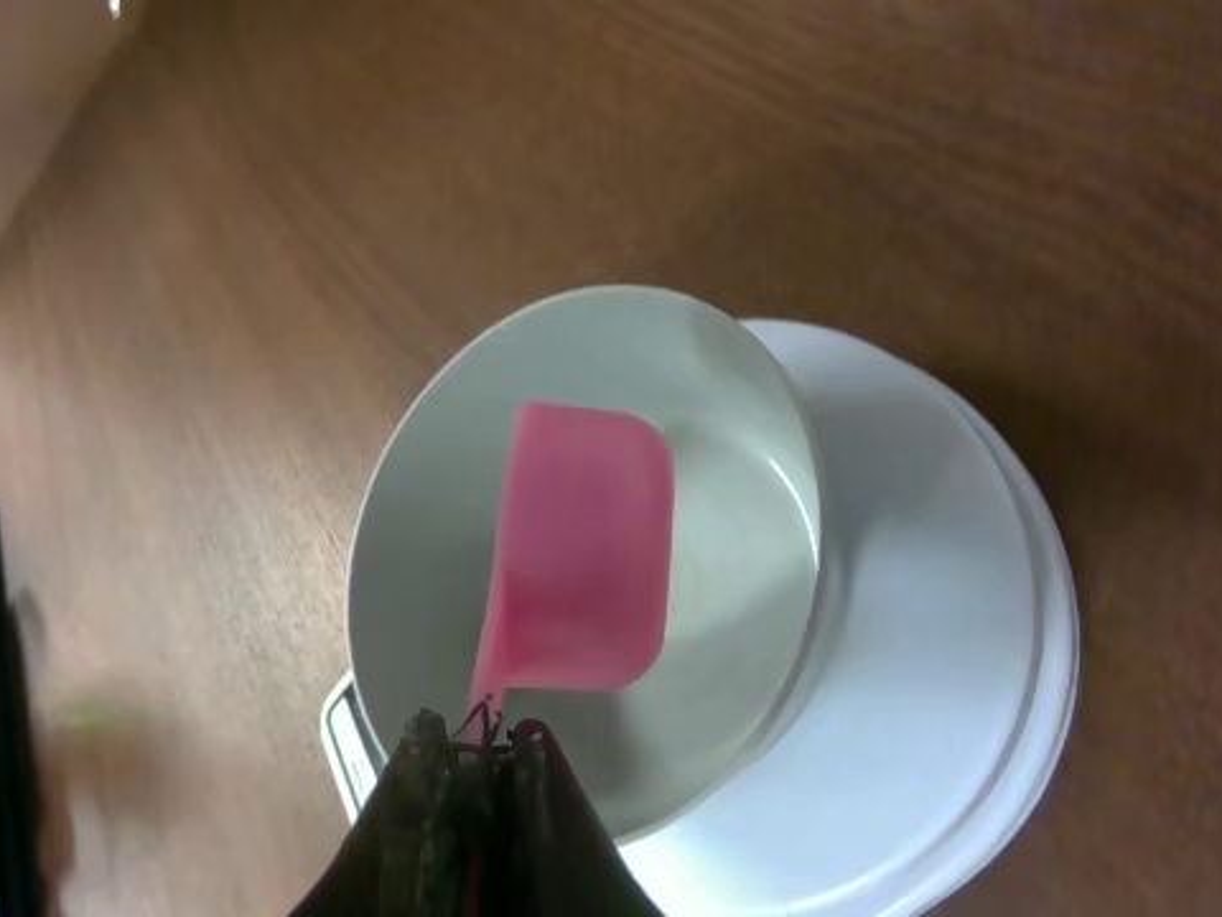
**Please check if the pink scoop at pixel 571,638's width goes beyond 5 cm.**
No.

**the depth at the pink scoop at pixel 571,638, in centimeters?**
About 13.3 cm.

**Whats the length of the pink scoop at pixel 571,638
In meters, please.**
Approximately 0.047 m.

